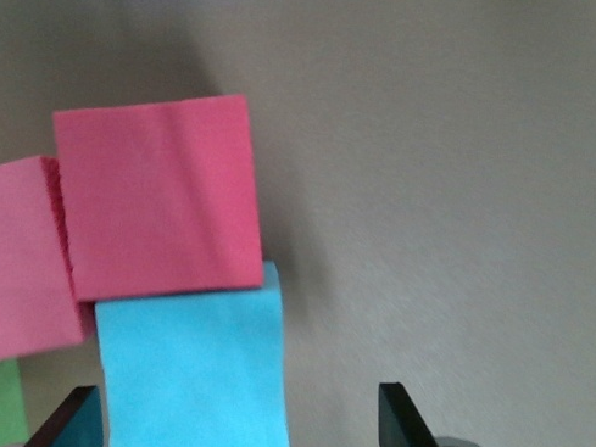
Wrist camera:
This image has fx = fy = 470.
Which is farther from the spot the photo was taken from, the light blue foam cube at (x=195, y=387) or point (x=271, y=137)?
point (x=271, y=137)
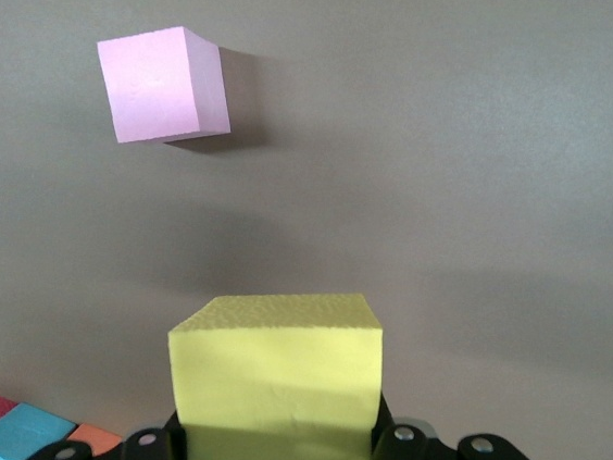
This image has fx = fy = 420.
Which is farther from the spot the photo was taken from, the yellow foam cube at (x=277, y=395) or point (x=183, y=220)?
point (x=183, y=220)
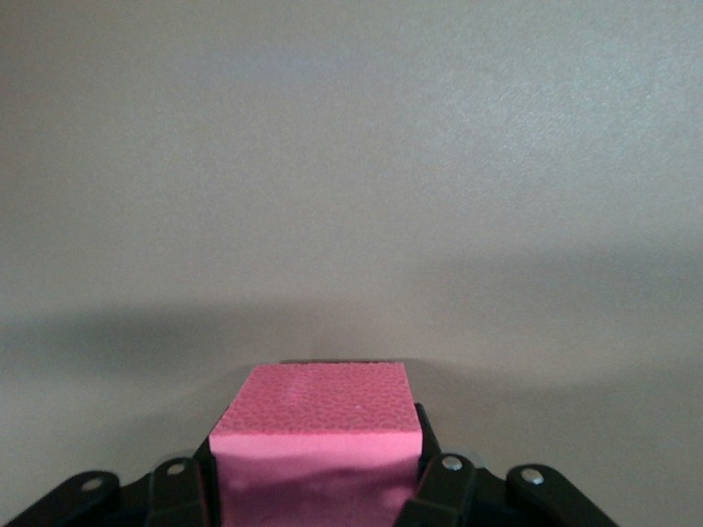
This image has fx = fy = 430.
Which is farther from the spot the photo was taken from, point (x=299, y=112) or the red block at (x=315, y=434)?
point (x=299, y=112)
